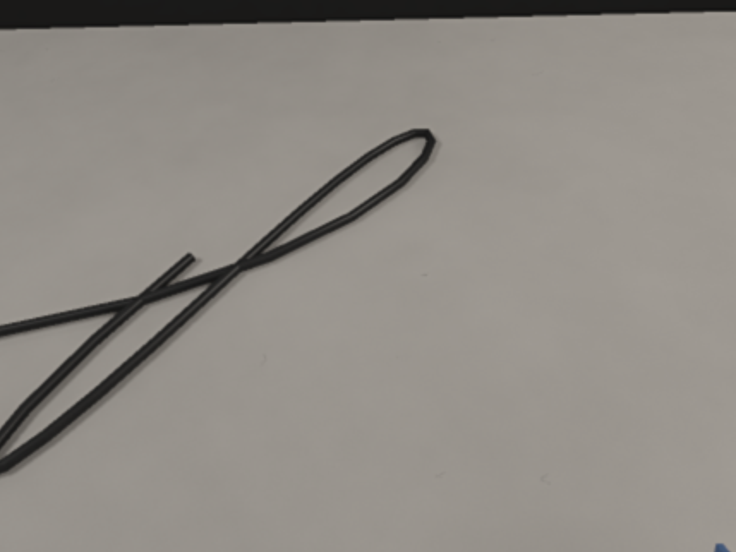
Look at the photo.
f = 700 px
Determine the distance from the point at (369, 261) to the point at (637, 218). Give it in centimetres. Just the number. 11.4
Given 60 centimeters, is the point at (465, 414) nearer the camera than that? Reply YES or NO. YES.
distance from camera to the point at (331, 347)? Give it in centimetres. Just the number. 26.1
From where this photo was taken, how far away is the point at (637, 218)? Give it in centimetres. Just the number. 30.5
